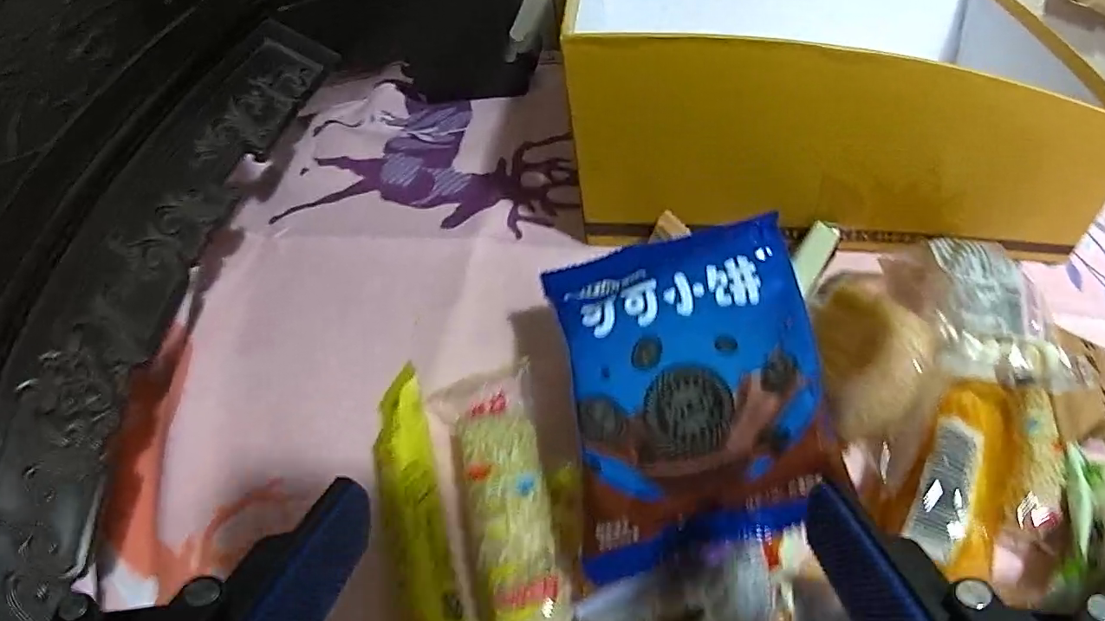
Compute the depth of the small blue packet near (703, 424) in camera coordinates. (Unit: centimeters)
16.3 cm
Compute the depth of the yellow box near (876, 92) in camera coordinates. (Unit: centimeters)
18.1 cm
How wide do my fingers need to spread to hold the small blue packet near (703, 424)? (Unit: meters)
0.080 m
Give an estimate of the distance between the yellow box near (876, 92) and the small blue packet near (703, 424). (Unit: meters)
0.154 m
